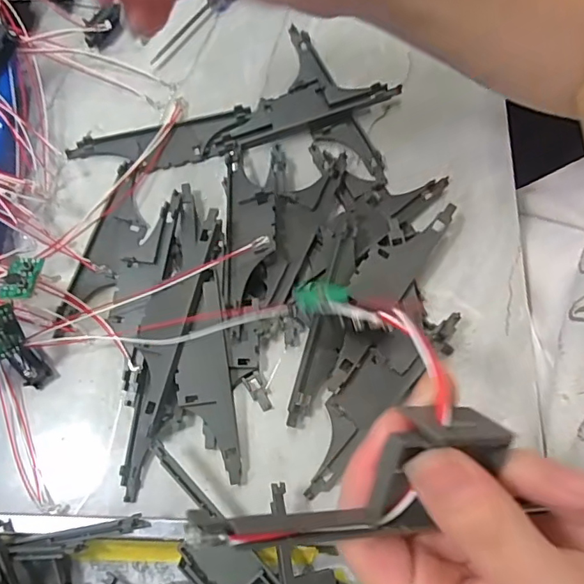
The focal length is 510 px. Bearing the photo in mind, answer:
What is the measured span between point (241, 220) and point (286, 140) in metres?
0.076

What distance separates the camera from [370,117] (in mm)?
380

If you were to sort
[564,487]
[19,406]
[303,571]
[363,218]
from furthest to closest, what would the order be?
[363,218], [19,406], [303,571], [564,487]

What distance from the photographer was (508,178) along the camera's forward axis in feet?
1.239

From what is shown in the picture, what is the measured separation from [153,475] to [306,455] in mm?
93

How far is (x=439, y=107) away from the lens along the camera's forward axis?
15.53 inches

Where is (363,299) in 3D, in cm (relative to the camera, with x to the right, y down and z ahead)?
(4.1, 0.7, 31.3)

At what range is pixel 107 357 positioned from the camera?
30.9cm

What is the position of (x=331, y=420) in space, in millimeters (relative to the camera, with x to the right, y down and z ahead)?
(23, 77, 296)

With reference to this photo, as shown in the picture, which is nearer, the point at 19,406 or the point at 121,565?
the point at 121,565

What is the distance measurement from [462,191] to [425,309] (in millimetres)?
90

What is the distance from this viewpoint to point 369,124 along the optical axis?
1.248ft

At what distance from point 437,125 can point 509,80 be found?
0.233ft

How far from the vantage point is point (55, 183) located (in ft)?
1.139

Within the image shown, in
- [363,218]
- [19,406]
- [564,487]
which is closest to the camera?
[564,487]

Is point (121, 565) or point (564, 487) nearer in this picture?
point (564, 487)

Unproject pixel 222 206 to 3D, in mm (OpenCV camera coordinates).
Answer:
(-49, -56, 355)

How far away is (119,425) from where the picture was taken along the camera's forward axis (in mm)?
293

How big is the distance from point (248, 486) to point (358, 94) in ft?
0.894

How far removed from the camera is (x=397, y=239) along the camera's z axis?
0.333 metres

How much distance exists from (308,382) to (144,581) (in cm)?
15.0

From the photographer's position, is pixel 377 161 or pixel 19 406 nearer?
pixel 19 406

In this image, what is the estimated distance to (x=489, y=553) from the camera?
0.126 meters
